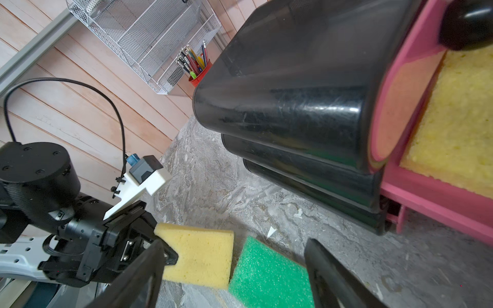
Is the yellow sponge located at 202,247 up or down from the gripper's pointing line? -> Down
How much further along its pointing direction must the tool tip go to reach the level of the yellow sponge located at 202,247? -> 9.9 cm
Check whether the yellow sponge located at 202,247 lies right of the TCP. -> No
